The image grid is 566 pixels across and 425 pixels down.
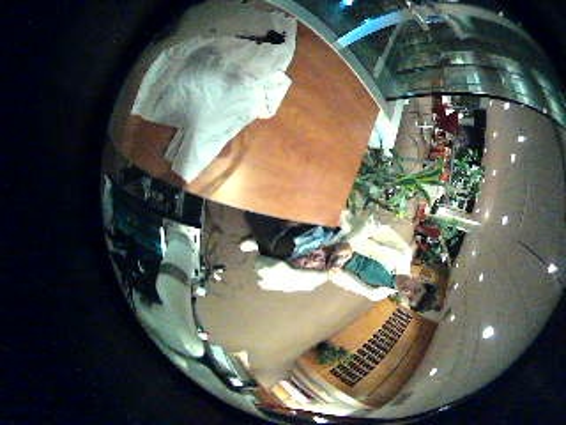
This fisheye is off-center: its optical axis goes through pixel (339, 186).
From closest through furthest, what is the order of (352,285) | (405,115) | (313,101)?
(313,101), (352,285), (405,115)

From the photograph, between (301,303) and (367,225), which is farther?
(301,303)

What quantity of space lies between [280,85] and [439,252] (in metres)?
7.434

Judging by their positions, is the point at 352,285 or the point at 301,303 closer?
the point at 352,285

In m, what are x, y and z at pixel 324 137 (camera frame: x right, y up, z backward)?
(-0.050, 0.165, -0.421)

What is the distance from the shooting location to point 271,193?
1.117ft

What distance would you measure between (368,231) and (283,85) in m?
0.881

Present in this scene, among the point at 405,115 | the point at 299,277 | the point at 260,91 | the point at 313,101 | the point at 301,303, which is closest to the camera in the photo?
the point at 260,91

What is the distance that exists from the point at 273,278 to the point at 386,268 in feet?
2.132

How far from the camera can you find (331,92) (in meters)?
0.397

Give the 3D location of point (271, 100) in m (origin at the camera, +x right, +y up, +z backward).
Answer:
(-0.173, 0.221, -0.276)

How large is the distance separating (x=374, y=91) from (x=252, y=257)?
69.40 inches

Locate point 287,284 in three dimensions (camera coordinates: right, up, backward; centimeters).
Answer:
(-25.2, -46.8, -52.5)

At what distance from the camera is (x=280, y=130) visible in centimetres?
32.0

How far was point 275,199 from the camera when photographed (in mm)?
351

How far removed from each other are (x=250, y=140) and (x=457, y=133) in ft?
8.426

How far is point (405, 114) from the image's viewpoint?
8.317ft

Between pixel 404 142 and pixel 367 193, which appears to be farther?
pixel 404 142

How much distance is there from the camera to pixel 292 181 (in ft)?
1.241

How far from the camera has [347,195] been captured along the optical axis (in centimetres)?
55.5

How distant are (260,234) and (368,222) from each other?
0.673 m

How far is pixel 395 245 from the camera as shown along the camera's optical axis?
0.790m

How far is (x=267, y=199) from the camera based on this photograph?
336 millimetres
